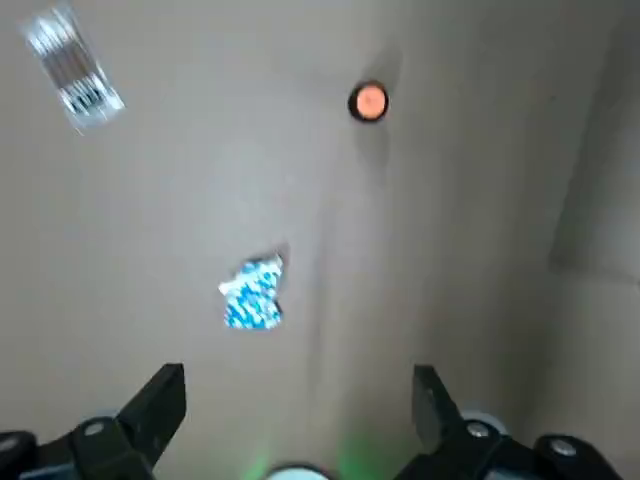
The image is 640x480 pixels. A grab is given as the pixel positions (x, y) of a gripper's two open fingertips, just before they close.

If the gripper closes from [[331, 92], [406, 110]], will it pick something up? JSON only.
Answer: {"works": true}

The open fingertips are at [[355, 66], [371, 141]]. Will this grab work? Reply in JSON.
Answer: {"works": true}

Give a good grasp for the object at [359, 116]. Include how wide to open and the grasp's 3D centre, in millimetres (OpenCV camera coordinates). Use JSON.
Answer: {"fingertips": [[362, 75], [373, 131]], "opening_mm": 60, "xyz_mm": [51, -158, 430]}

